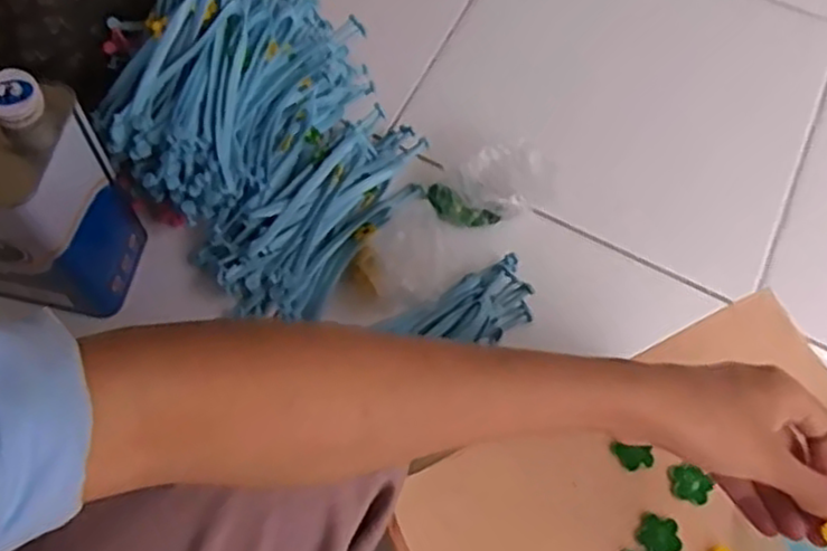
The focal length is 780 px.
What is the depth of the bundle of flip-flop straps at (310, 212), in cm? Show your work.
Endpoints: (236, 310), (417, 134)
Physical size ~ 24.8 cm
Size in the image = sqrt((417 - 236)**2 + (310 - 134)**2) = 252 px
Depth = focal length * physical size / size in the image = 780 * 24.8 / 252 = 76.8 cm
